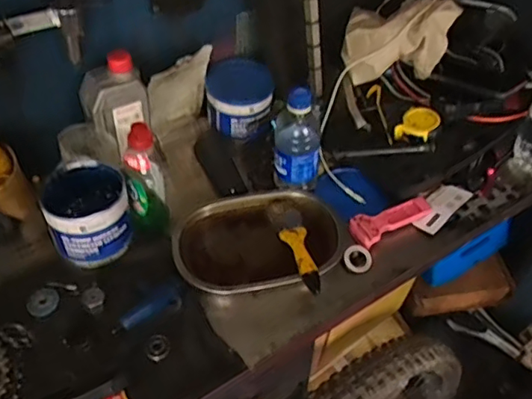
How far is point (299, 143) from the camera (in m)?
0.745
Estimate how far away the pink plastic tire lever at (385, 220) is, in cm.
78.4
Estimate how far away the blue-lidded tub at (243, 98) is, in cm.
88.5
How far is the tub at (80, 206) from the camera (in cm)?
72.1
